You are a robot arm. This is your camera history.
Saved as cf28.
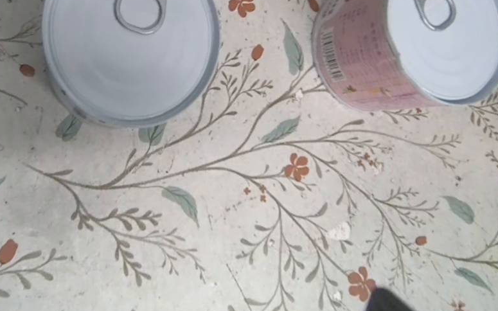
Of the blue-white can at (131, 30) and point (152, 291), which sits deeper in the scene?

point (152, 291)

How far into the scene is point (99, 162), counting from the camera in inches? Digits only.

8.7

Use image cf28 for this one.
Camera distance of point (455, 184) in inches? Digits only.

12.7

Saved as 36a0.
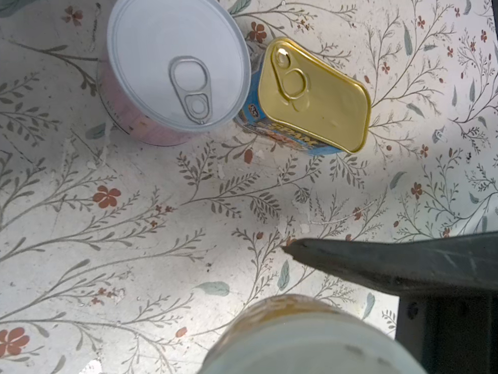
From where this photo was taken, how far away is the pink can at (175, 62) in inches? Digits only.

7.6

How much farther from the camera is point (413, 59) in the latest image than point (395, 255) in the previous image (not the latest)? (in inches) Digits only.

2.6

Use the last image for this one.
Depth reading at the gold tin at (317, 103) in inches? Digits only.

9.8

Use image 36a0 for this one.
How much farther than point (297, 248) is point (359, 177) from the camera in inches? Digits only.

8.4

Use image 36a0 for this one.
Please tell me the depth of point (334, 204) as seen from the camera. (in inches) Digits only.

12.3

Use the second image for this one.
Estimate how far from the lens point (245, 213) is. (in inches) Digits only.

10.8

